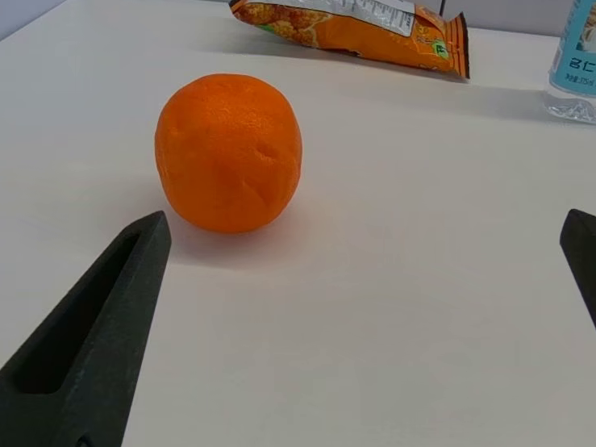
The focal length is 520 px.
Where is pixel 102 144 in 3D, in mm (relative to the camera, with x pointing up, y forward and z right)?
(51, 350, -126)

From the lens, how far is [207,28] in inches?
21.20

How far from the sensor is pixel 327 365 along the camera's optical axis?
0.704 ft

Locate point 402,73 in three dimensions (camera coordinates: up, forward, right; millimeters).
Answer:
(135, 471, 95)

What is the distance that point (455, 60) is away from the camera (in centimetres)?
46.1

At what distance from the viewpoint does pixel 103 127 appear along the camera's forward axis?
1.207 ft

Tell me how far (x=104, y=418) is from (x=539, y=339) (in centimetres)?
20.4

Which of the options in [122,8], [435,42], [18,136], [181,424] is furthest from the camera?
[122,8]

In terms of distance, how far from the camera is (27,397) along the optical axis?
7.2 centimetres

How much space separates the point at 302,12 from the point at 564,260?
314 millimetres

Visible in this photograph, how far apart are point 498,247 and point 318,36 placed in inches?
11.29

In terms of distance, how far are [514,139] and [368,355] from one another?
0.24 m

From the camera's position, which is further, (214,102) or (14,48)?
(14,48)

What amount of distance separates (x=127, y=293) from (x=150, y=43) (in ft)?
1.49

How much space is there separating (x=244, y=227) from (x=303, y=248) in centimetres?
3.3

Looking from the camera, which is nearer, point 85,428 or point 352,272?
point 85,428

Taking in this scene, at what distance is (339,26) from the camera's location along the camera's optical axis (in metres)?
0.47

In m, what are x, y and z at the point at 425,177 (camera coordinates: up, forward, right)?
(0.029, 0.333, 0.083)

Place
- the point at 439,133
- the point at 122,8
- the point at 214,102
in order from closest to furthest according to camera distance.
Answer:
the point at 214,102, the point at 439,133, the point at 122,8

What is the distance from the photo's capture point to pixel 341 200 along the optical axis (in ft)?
1.02

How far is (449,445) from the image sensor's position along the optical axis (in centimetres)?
18.7

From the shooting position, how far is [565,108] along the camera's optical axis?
1.347ft

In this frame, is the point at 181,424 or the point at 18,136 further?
the point at 18,136
